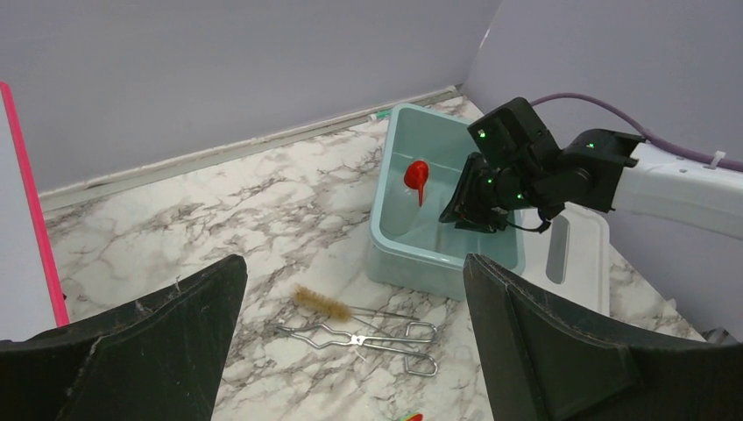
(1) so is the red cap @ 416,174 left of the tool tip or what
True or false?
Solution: false
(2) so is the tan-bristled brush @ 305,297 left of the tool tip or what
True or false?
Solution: true
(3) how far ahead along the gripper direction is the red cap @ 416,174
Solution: Roughly 32.0 centimetres.
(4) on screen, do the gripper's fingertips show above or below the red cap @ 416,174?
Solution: In the image, the gripper's fingertips are below the red cap @ 416,174.
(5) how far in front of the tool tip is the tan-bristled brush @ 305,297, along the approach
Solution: Still 17.4 centimetres.
